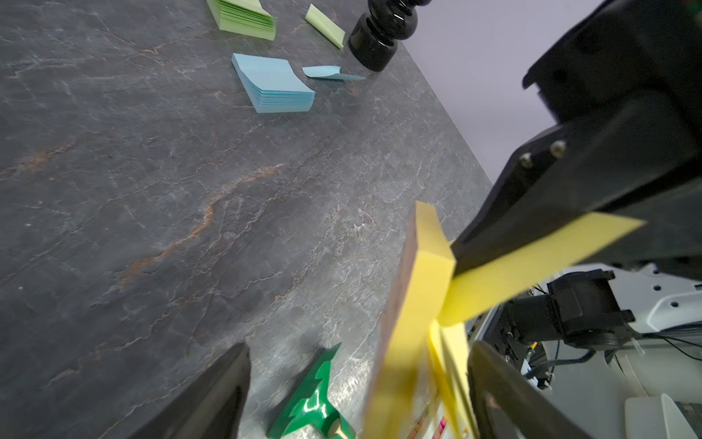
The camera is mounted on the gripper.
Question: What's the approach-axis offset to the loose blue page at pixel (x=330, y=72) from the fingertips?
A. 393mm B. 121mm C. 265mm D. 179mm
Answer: A. 393mm

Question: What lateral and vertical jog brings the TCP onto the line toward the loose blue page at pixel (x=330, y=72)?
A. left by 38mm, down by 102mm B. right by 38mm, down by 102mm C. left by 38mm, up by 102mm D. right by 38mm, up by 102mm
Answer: C. left by 38mm, up by 102mm

